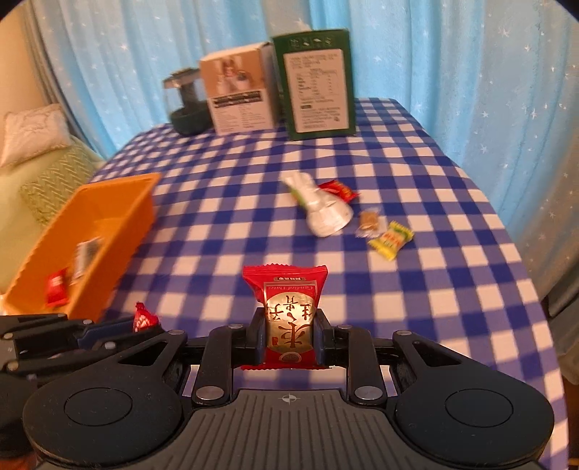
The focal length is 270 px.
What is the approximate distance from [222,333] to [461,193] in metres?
0.37

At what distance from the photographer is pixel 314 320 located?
125 millimetres

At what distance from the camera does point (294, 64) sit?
1.195 feet

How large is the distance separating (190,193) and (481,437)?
0.44 meters

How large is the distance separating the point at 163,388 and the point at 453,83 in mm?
824

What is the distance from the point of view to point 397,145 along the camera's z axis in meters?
0.41

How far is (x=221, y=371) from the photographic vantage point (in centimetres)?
6.5

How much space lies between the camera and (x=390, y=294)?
241mm

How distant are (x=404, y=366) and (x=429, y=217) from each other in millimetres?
277

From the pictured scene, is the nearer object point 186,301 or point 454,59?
point 186,301

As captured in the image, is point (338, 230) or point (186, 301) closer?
point (186, 301)

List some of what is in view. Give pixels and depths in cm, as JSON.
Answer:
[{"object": "orange plastic basket", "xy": [108, 203], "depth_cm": 38.3}, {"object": "red-and-gold snack packet", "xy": [288, 311], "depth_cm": 13.0}]

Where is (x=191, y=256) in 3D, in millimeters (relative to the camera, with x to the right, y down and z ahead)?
(-118, 8, 313)

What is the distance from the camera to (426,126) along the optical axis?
0.68 metres

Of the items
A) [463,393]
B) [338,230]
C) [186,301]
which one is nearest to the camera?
[463,393]

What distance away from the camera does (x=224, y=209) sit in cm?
36.5

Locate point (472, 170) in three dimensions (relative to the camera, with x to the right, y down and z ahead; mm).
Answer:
(575, -251, 678)

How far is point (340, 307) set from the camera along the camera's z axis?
24.2 cm
